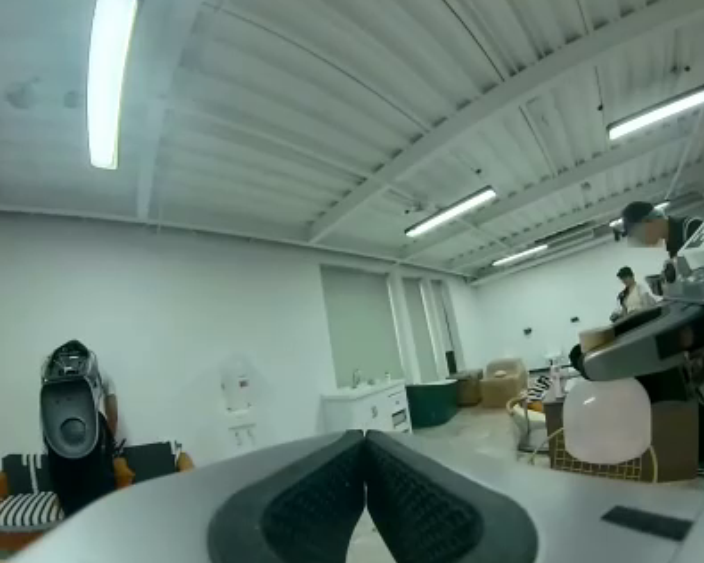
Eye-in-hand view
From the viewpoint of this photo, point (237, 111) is 165 cm away.
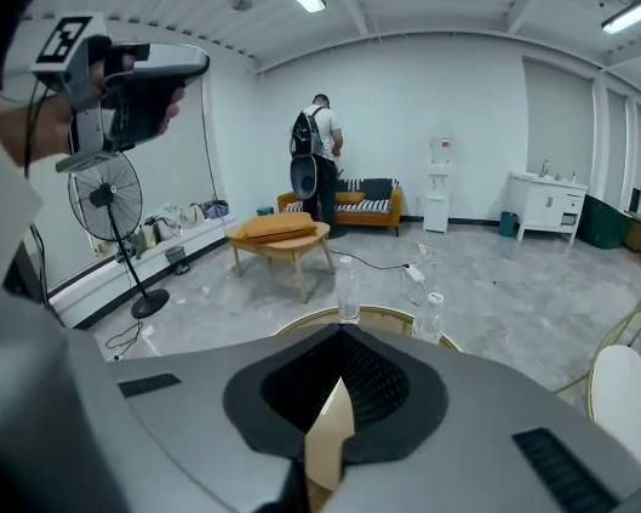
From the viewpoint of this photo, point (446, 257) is 156 cm away.
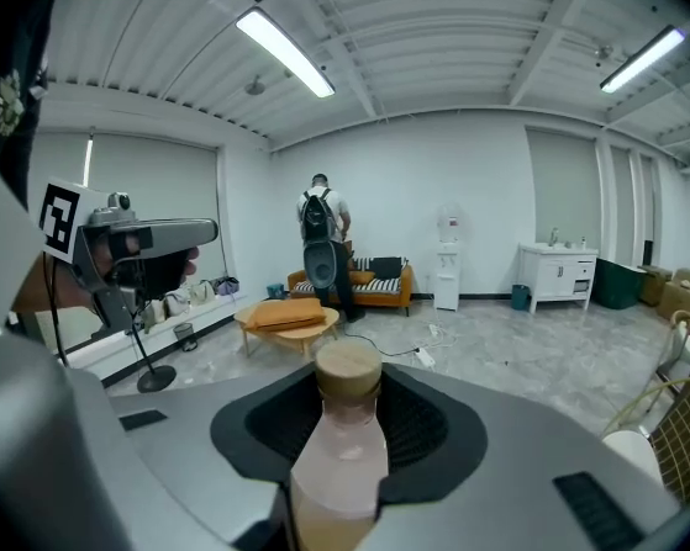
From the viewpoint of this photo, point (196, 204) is 214 cm away.
